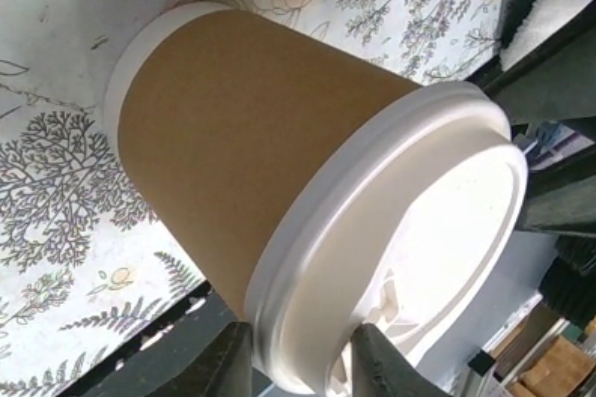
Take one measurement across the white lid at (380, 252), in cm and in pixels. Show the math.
True size ≈ 8.1 cm
Endpoints: (274, 383), (499, 108)
Apparent size = √((499 − 274)² + (383 − 108)²) = 355 px
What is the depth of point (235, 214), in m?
0.144
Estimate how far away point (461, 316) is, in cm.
64.4
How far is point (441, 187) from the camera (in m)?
0.141
